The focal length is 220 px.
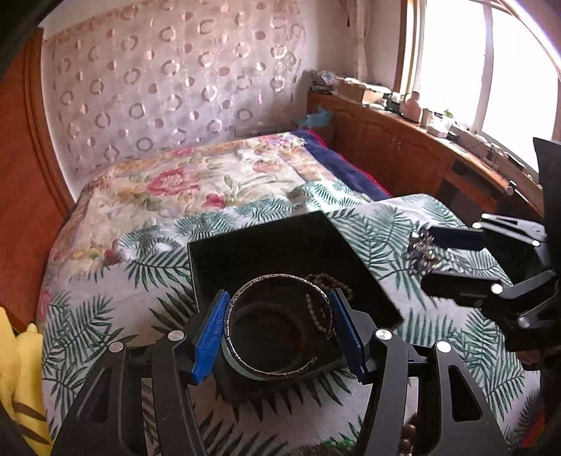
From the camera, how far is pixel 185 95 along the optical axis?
4.515 ft

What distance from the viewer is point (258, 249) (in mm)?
198

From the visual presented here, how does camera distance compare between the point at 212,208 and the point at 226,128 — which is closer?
the point at 212,208

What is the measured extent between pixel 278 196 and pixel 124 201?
2.230 ft

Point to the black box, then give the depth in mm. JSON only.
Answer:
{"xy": [245, 245], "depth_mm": 190}

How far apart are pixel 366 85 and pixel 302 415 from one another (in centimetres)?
182.8

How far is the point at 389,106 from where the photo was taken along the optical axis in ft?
4.374

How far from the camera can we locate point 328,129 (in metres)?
1.648

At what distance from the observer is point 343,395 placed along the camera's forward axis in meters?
0.136

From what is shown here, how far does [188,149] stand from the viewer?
113.2 cm

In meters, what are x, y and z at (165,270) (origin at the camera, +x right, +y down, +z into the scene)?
(-0.129, 0.035, 0.217)

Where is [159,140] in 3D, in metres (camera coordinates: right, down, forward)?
(-1.056, -0.861, 1.526)

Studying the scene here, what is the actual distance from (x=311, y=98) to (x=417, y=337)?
2.195 metres

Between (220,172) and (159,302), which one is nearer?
(159,302)

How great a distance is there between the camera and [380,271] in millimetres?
226

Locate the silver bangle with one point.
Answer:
(280, 326)

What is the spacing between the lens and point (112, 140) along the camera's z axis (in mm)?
1284

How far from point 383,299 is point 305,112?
7.305 feet

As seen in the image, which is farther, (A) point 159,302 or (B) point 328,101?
(B) point 328,101
